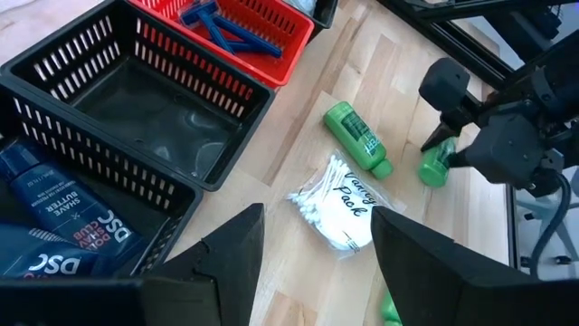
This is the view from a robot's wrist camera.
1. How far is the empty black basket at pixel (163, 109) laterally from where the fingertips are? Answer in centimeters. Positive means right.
-13.0
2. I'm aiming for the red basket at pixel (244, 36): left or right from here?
left
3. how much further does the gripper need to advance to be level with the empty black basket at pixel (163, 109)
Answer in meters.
0.176
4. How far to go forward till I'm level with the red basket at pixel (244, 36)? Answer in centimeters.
25.6
